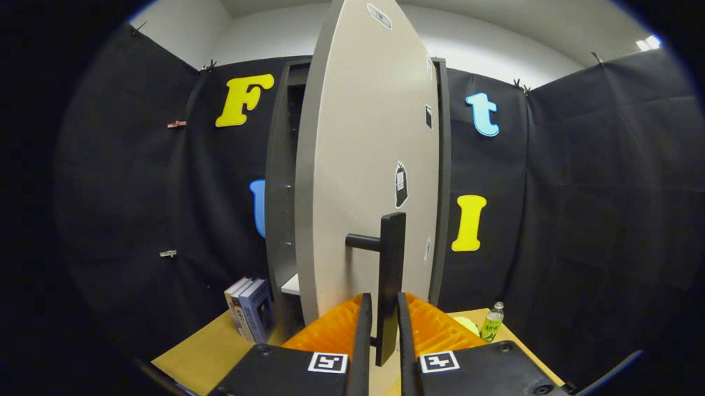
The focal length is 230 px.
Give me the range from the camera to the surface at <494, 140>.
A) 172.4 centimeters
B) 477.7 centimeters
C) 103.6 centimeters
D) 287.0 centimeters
C
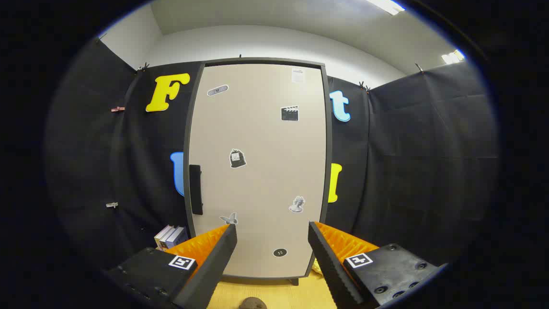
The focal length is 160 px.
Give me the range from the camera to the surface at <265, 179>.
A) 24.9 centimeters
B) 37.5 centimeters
B
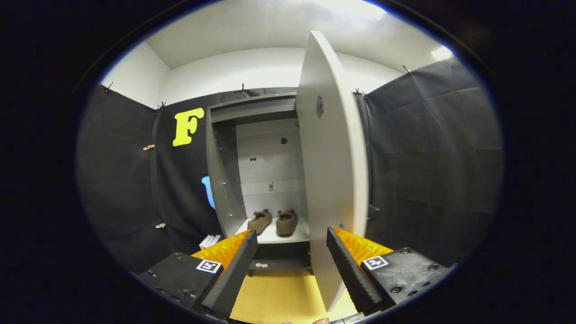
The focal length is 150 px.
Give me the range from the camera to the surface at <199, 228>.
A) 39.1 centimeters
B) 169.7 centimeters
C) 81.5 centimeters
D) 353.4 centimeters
C
